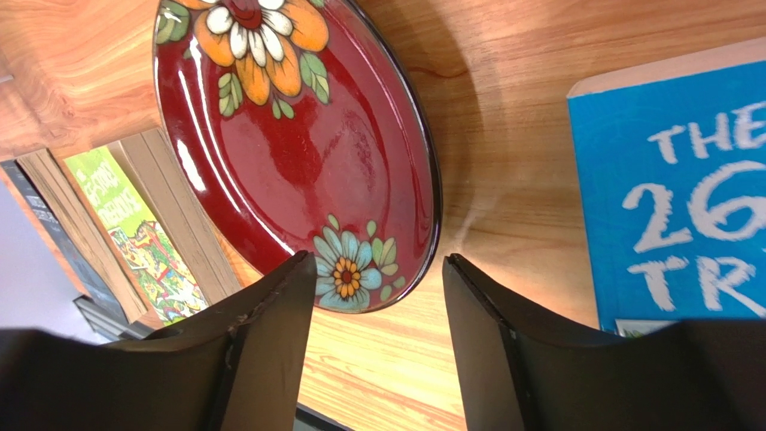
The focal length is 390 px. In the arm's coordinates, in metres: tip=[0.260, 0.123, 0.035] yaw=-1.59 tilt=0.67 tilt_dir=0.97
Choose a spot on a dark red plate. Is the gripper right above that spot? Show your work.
Dark red plate: at (297, 170)
Going straight down, the gripper lands at: (392, 243)
Offset right in the picture: about -0.053 m
Offset up in the picture: about 0.019 m
Picture right, in the arm's axes = (cos(yaw), sin(yaw)) = (cos(-1.59), sin(-1.59)) = (-0.019, -1.000)
Picture up, in the arm's axes = (-sin(yaw), cos(yaw)) = (1.000, -0.019)
Move = offset right * picture right + offset up * picture up = -0.053 * (-0.019, -1.000) + 0.019 * (1.000, -0.019) = (0.020, 0.053) m
Target = tip + move = (0.260, 0.123) + (0.020, 0.053) = (0.280, 0.176) m
Distance to move = sqrt(0.020^2 + 0.053^2) = 0.057 m
Lined up (within 0.02 m)? 0.057 >= 0.02, so no
